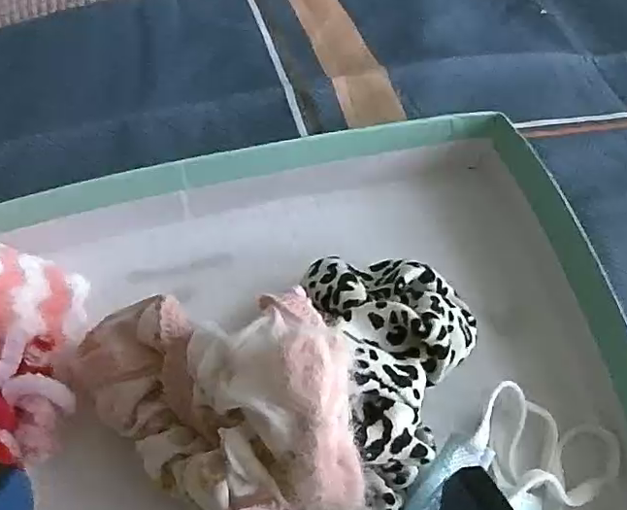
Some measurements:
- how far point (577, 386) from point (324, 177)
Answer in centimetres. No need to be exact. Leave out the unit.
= 11
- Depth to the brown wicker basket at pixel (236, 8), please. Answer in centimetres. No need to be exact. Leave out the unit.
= not in frame
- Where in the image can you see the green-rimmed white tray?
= (544, 269)
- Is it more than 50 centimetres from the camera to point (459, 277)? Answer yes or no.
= no
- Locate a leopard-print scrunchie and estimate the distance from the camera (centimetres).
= (396, 322), 16 centimetres
